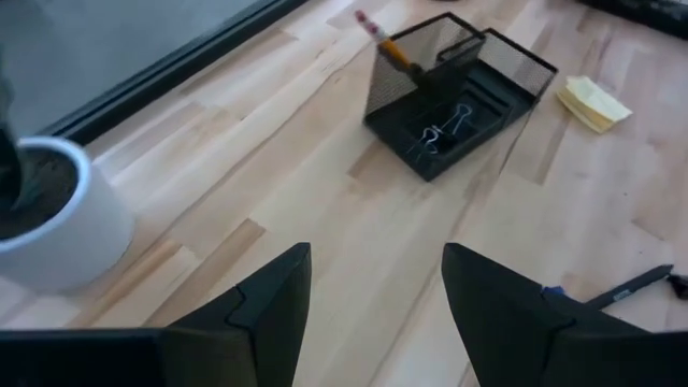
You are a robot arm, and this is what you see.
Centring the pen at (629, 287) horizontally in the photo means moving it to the left.
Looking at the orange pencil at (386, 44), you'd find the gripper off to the left in this shot.
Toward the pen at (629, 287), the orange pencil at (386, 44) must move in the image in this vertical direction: down.
